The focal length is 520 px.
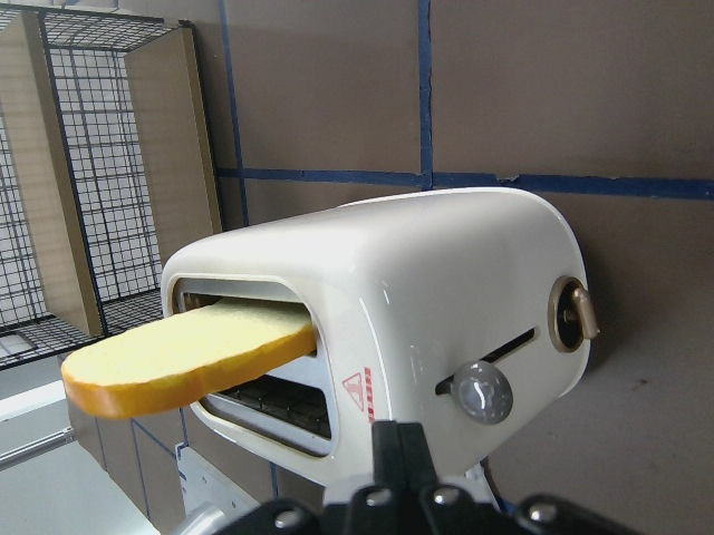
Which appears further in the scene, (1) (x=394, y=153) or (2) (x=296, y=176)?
(2) (x=296, y=176)

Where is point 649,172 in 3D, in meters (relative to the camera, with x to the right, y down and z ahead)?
(0.149, -0.049, 0.266)

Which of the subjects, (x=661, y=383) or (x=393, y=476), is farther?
(x=661, y=383)

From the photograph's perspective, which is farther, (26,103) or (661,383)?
(26,103)

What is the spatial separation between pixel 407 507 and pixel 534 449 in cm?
27.7

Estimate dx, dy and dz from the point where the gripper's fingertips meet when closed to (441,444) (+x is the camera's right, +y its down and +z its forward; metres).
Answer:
(0.021, 0.014, 0.049)

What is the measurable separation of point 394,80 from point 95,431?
1177 mm

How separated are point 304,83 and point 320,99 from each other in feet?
0.081

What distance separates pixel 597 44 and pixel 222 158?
39.4cm

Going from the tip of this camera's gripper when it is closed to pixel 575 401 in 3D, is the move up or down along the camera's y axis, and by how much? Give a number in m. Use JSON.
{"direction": "down", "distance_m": 0.027}

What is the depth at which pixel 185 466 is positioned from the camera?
0.815m

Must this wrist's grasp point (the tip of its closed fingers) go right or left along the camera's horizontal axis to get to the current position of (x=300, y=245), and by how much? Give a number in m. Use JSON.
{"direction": "left", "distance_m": 0.038}

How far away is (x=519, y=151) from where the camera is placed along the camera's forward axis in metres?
0.314

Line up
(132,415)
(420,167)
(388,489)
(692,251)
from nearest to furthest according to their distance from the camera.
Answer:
(388,489), (132,415), (692,251), (420,167)

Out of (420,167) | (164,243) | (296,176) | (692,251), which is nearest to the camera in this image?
(692,251)

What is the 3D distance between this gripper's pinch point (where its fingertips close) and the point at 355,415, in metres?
0.062

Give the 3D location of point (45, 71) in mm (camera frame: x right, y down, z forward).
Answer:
(-272, -169, 446)

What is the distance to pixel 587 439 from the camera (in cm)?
32.5

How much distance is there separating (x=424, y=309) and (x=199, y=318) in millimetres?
138

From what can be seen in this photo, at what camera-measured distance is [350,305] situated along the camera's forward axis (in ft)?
0.683

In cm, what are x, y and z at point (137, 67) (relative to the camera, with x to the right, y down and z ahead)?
(-26.0, -23.5, 60.7)

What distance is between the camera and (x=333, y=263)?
21.5cm

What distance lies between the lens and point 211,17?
51.1 centimetres

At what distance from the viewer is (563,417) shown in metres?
0.334

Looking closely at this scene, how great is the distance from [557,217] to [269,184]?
299 mm

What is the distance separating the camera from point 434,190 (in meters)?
0.366

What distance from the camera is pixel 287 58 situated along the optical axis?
1.459 ft
